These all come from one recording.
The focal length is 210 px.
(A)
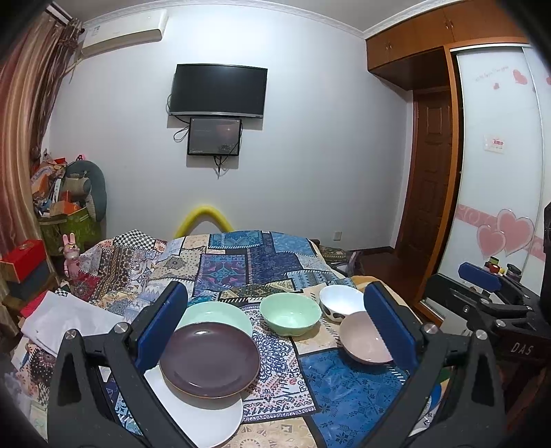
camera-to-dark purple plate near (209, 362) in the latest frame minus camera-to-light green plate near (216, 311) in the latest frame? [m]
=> -0.163 m
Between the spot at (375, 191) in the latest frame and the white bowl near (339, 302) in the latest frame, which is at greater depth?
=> the spot at (375, 191) in the latest frame
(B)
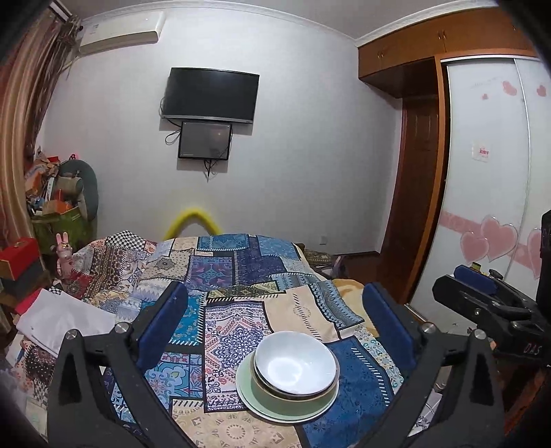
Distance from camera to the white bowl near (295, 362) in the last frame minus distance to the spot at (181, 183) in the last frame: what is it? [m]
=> -1.193 m
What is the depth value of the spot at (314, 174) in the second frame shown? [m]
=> 1.886 m
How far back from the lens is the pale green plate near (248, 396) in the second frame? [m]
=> 0.271 m
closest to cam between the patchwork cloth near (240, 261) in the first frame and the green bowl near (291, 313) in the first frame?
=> the green bowl
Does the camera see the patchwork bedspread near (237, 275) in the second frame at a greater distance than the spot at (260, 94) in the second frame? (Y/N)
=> N
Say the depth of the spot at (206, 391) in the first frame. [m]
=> 0.250 m
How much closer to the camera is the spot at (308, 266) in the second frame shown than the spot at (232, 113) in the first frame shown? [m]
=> 0.450 m
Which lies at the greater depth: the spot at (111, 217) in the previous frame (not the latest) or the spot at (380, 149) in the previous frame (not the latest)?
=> the spot at (380, 149) in the previous frame (not the latest)
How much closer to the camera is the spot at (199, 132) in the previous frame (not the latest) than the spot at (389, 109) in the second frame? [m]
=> 0.589 m
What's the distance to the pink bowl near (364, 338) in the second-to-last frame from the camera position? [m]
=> 0.413 m
